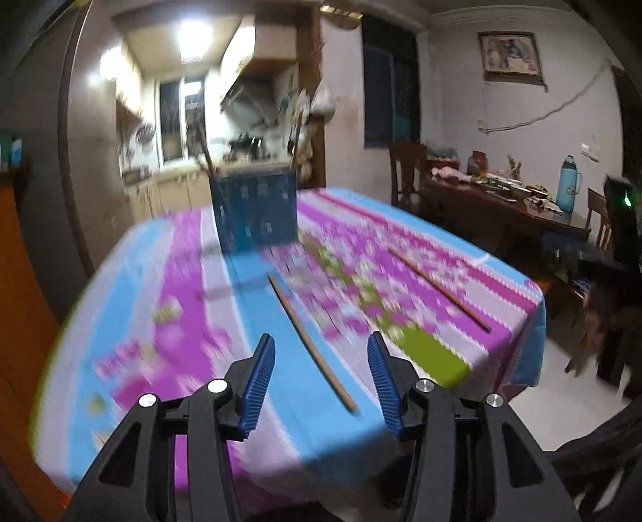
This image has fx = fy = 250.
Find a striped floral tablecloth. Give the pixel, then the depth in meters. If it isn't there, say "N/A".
[193, 281], 0.35 m
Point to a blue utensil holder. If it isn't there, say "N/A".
[255, 211]
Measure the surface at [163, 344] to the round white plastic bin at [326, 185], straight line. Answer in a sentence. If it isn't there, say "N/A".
N/A
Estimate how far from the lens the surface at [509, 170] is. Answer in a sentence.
The camera's distance to the surface at [509, 170] comes out to 1.42 m.
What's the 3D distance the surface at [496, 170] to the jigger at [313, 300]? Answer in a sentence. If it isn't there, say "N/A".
N/A
